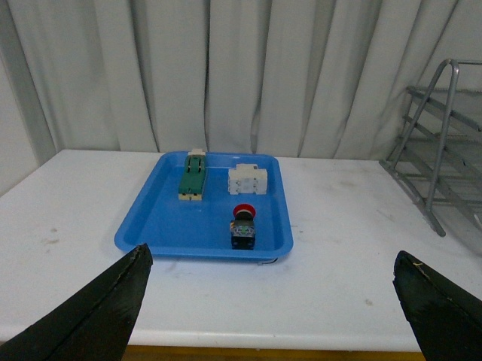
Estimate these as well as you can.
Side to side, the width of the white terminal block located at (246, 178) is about 2.9 inches.
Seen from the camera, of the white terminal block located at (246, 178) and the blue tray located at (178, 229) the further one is the white terminal block.
